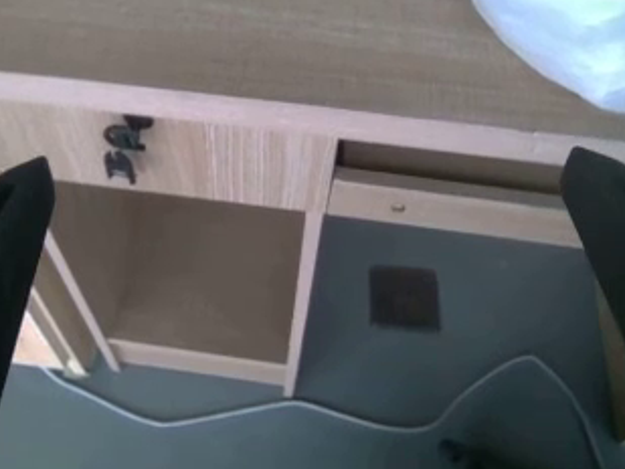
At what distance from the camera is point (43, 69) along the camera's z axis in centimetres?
42.2

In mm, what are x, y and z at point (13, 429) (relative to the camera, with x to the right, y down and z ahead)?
(-455, 299, 991)

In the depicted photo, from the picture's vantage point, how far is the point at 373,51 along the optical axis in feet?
1.497

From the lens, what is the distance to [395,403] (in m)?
1.061

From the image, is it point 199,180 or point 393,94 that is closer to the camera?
point 393,94

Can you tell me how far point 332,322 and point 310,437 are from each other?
190mm

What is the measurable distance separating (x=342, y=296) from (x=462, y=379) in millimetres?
226

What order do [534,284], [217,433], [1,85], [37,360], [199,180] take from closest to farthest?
[1,85], [199,180], [37,360], [217,433], [534,284]

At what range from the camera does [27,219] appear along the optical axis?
11.3cm

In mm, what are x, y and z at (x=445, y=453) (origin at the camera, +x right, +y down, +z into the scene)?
(196, 326, 1028)

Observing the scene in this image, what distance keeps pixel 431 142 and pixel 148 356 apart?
27.28 inches

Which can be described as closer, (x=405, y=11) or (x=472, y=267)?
(x=405, y=11)

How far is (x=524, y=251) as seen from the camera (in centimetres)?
123.5

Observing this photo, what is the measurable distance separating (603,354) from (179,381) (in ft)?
2.241

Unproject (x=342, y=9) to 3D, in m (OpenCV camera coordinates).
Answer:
(0.022, -0.160, 0.476)

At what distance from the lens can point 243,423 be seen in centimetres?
102.5

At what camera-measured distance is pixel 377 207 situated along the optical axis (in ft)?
1.792

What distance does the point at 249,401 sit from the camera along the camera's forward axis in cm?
104.4

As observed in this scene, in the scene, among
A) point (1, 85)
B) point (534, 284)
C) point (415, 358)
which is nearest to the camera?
point (1, 85)

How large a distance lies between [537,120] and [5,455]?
0.902m

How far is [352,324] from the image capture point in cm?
112.0

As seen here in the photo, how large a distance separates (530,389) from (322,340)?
0.329 meters

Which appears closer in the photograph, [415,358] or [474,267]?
[415,358]
